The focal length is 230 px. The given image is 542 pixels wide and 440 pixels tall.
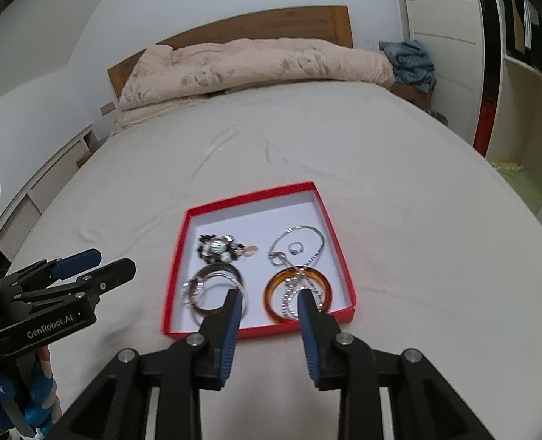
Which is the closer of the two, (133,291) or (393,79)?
(133,291)

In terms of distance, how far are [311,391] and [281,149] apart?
478mm

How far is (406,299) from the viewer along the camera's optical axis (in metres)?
0.220

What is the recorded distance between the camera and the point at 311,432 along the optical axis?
0.141 meters

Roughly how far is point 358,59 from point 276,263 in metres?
1.203

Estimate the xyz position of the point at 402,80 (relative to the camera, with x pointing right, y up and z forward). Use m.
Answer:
(0.855, 0.935, 1.141)

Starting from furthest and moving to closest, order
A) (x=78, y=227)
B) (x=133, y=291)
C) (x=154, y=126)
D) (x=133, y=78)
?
(x=133, y=78) > (x=154, y=126) > (x=78, y=227) > (x=133, y=291)

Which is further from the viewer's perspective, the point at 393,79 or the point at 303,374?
the point at 393,79

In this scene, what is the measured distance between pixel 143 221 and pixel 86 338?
10.19 inches

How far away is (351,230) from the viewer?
31.0 cm

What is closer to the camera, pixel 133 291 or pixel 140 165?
pixel 133 291

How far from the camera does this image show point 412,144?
1.540 ft

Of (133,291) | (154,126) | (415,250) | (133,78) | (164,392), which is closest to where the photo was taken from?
(164,392)

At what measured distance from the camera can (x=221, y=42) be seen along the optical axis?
1.228m

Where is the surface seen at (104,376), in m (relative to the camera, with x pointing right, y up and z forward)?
(-0.055, -0.050, 0.048)

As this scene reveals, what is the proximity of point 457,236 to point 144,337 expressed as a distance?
0.459m

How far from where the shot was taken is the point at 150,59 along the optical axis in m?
1.147

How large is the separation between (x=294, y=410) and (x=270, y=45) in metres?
1.586

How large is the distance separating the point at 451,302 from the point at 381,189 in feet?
0.727

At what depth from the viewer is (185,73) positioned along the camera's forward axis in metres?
1.089

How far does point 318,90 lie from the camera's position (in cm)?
93.1

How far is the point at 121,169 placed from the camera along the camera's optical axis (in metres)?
0.695

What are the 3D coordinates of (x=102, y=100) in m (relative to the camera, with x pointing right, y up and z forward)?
(-1.468, 1.088, 1.443)
